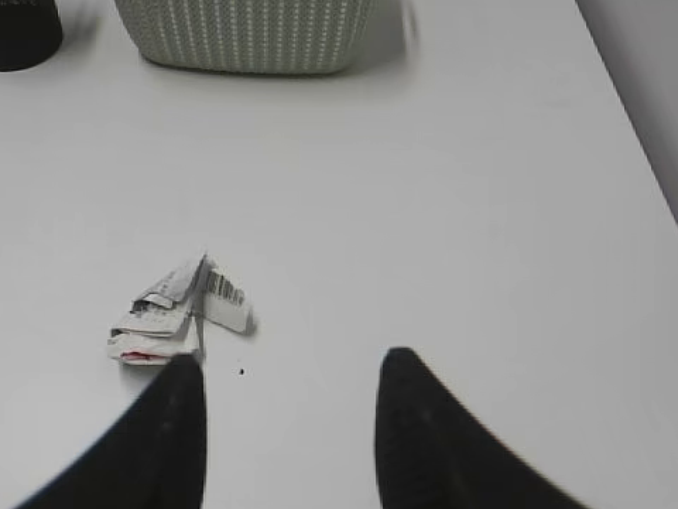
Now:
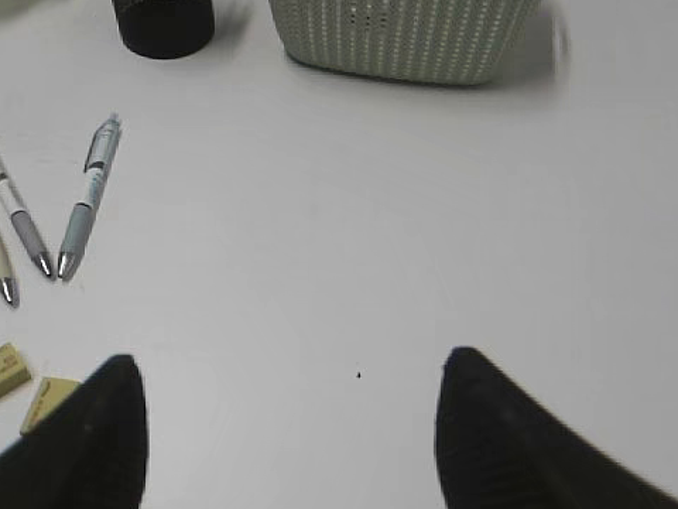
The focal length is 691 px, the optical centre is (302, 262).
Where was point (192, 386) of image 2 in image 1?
[69, 408]
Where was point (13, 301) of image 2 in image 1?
out of view
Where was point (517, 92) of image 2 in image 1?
[374, 77]
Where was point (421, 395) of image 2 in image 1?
[306, 383]
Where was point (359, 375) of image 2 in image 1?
[242, 372]
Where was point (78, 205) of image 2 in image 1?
out of view
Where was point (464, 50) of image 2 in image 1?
[316, 39]
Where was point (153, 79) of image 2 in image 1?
[0, 93]
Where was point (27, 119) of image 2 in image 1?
out of view
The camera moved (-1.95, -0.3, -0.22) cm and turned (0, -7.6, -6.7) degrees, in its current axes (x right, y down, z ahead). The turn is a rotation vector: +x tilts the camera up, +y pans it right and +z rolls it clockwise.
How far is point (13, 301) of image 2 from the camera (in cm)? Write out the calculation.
Match in image 1: out of view, so can't triangulate
Estimated depth ≈ 39.4 cm
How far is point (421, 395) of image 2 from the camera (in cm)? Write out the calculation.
Match in image 1: (306, 383)
Lens distortion: small
Without the rotation = (306, 383) rotated by (0, 7.6, 6.7) degrees = (384, 389)
Parallax in x = 384 - 421 = -37 px
Pixels from centre = 384 - 302 = 82 px
Depth = (focal length · move right - pixels from centre · move ahead) / parallax = (691 · (-1.95) - 82 · (-0.22)) / (-37) = (-1347.45 - (-18.04)) / (-37) = -1329.41 / (-37) = 35.9 cm
